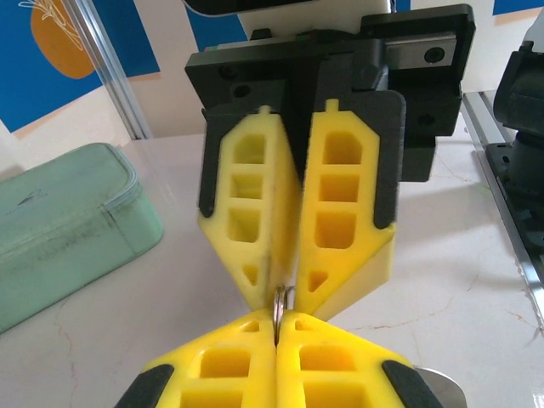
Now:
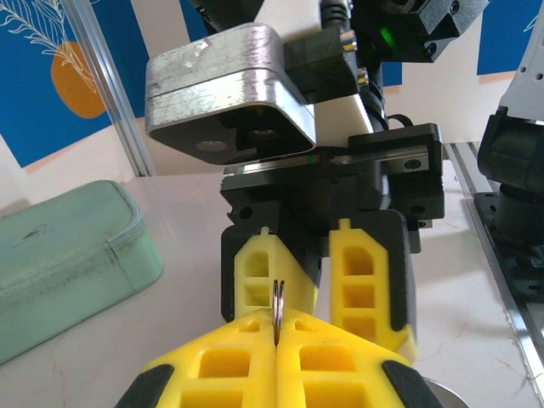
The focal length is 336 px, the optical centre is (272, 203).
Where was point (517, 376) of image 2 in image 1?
[529, 328]
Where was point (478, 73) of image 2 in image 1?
[495, 13]
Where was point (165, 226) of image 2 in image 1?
[164, 189]
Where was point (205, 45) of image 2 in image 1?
moved
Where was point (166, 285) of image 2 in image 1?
[167, 247]
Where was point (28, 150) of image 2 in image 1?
[16, 113]
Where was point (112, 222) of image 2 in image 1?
[108, 184]
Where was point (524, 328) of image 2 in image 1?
[537, 280]
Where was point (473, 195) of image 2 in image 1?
[485, 147]
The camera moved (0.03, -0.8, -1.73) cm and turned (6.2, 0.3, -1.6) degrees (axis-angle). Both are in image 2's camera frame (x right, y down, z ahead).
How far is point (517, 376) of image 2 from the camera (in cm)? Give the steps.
Same point in image 1: (529, 328)
Lens distortion: small
Without the rotation = (529, 328) rotated by (-6.2, -0.3, 1.6) degrees = (535, 378)
Shift in x = 535 - 517 = 18 px
Pixels from centre = 535 - 272 = 263 px
Depth = (focal length · move right - pixels from centre · move ahead) / shift = (336 · 0.03 - 263 · (-1.73)) / 18 = (10.08 - (-454.99)) / 18 = 465.07 / 18 = 25.8 cm
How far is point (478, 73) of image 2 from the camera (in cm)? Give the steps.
Same point in image 1: (495, 13)
Lens distortion: small
Without the rotation = (495, 13) rotated by (-6.2, -0.3, 1.6) degrees = (486, 65)
Shift in x = 486 - 478 = 8 px, too small to triangulate
Depth ≈ 58.1 cm
